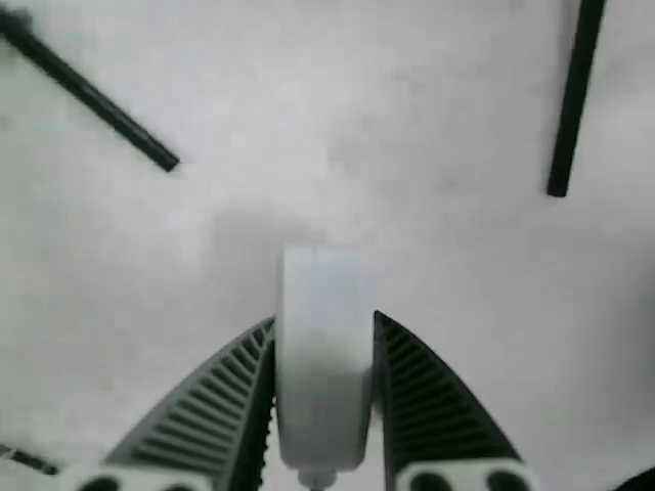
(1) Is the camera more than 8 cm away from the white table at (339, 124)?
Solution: Yes.
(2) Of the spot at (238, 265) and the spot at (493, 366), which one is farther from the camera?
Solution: The spot at (493, 366).
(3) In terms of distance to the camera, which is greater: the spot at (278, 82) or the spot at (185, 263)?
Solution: The spot at (185, 263).
